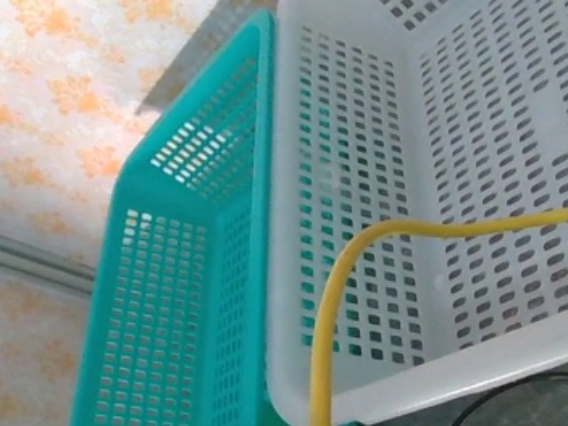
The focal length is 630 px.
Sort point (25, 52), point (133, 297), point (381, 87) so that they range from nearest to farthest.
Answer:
point (381, 87), point (133, 297), point (25, 52)

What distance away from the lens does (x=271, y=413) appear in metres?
0.306

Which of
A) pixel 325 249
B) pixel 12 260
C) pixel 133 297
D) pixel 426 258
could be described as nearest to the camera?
pixel 325 249

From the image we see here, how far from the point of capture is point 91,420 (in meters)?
0.497

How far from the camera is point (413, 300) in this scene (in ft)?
1.208

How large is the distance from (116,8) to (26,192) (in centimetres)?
29.3

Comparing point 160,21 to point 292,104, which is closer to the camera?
point 292,104

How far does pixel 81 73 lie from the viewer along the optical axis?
63.8 cm

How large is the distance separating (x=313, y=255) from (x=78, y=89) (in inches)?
15.72

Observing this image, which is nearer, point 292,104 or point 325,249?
point 325,249

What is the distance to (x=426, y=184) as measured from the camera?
0.421 metres

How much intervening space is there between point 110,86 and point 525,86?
1.368 ft

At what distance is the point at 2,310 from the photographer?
81.4cm

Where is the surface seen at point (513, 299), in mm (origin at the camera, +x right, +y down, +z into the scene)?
(124, 46, 330)

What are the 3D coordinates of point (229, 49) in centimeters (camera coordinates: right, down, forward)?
(-4.1, -12.6, 50.9)

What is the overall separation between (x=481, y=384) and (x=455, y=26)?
32.0 cm

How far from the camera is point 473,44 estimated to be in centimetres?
43.9

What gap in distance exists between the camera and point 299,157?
390 mm

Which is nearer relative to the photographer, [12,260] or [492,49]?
[492,49]

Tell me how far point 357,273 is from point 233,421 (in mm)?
208

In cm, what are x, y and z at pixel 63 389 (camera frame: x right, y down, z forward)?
(-28.2, 22.7, 80.9)

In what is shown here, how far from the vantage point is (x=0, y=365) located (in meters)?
0.777

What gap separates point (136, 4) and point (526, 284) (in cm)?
42.2
